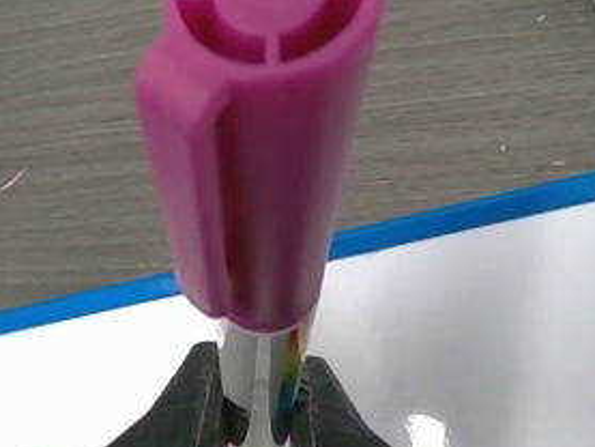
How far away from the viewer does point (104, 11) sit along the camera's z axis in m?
0.429

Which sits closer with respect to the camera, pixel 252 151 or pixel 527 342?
pixel 252 151

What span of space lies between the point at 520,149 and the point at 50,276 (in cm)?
21.1

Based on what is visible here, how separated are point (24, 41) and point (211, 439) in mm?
385

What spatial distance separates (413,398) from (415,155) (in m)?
0.173

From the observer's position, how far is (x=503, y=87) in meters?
0.335

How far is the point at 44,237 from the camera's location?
1.275 feet

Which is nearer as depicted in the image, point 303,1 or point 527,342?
point 303,1

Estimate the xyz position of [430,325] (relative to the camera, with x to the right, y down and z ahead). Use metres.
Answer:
(0.028, 0.021, 0.176)

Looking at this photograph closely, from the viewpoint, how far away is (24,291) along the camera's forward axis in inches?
15.00

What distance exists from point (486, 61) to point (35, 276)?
0.218m

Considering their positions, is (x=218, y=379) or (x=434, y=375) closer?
(x=218, y=379)

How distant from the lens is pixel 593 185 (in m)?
0.170

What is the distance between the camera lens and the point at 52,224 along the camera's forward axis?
0.390 m

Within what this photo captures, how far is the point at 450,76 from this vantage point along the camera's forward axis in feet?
1.134

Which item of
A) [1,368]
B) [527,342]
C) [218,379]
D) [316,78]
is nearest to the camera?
[316,78]

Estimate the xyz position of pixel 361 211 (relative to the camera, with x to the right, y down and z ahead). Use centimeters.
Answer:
(2.6, -0.4, 33.9)

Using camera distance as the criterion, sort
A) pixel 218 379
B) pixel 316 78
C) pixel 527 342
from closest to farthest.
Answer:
pixel 316 78, pixel 218 379, pixel 527 342

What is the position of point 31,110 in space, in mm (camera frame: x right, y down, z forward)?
(-134, -56, 421)

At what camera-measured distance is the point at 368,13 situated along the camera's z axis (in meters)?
0.049

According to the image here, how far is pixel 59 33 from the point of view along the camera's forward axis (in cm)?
43.5

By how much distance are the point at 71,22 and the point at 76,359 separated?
0.901 feet

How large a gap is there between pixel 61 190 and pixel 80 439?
0.210 meters
